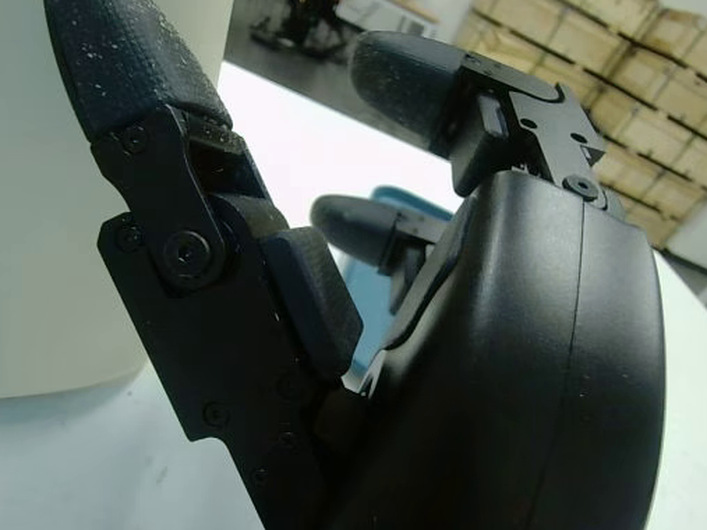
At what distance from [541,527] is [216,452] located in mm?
141

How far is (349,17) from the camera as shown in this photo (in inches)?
122.31

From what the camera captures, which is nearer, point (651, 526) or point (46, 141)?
point (46, 141)

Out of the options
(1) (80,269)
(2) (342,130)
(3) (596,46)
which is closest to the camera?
(1) (80,269)

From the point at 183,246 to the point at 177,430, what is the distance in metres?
0.122

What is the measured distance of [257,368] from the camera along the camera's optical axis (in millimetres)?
72

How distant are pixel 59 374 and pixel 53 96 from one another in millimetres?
95

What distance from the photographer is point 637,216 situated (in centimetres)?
273.1

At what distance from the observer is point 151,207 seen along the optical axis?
7.0cm

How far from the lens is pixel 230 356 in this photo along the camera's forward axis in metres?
0.073

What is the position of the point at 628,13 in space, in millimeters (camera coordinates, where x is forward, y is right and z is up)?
(2370, 1592, 1460)

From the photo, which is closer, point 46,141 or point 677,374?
point 46,141

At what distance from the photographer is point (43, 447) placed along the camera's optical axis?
0.142m

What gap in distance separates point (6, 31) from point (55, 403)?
126mm

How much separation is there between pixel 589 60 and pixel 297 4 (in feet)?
6.235

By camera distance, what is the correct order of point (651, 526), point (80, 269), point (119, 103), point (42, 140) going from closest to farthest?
point (119, 103) < point (42, 140) < point (80, 269) < point (651, 526)

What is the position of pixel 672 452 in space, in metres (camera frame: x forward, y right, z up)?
(0.278, 0.219, -0.129)

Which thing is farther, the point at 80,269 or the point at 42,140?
the point at 80,269

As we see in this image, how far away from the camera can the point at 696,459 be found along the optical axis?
283 mm

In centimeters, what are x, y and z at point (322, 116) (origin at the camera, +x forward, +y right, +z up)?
(50.9, -3.7, 18.0)

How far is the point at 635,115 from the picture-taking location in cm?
240.7

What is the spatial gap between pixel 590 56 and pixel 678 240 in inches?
52.21

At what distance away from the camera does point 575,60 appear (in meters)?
2.534
